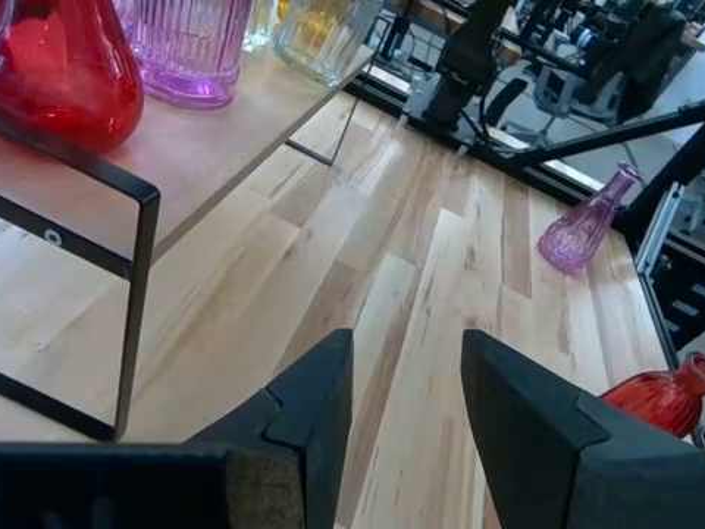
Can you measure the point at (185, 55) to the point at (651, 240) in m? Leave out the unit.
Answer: 0.721
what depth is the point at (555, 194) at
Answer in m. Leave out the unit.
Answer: 0.775
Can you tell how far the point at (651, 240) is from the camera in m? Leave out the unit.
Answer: 0.722
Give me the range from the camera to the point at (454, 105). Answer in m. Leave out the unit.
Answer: 0.737
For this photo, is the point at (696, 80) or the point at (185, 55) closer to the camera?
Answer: point at (185, 55)
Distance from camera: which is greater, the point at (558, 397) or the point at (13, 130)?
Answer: point at (13, 130)
